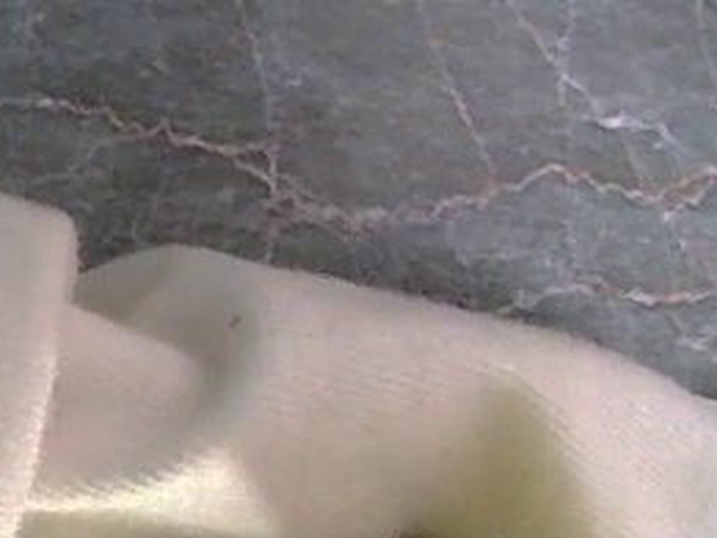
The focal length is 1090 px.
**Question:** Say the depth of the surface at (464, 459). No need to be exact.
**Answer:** 88 millimetres.

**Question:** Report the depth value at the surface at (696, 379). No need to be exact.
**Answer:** 105 millimetres.

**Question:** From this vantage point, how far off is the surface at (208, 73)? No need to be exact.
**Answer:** 88 millimetres.

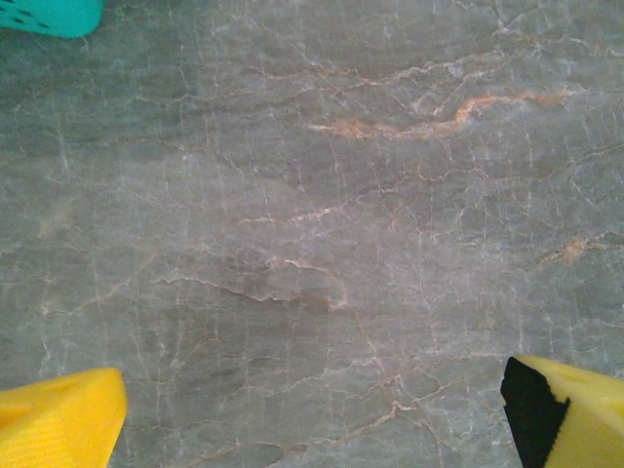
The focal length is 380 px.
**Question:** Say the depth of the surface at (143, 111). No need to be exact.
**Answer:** 206 millimetres.

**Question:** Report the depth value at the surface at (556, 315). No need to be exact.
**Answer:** 238 millimetres.

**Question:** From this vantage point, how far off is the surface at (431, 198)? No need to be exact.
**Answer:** 230 millimetres.

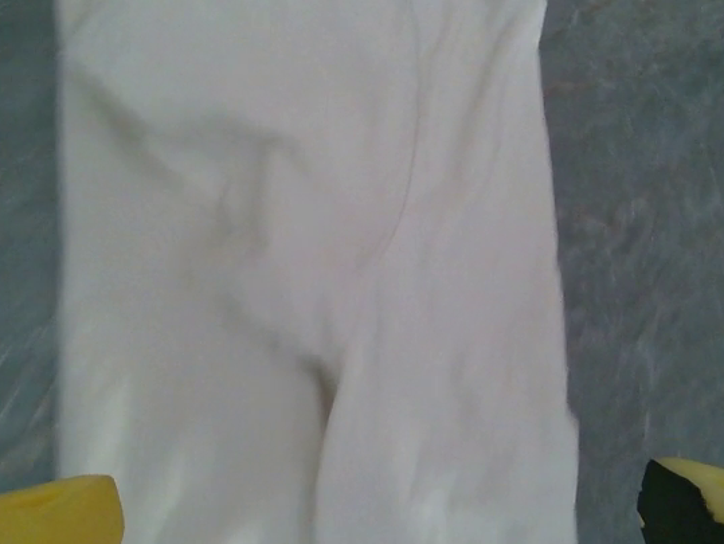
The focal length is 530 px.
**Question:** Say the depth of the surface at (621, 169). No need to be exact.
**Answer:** 320 millimetres.

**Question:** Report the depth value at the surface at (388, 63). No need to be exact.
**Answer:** 284 millimetres.

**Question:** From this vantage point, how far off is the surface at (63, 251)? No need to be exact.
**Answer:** 224 millimetres.

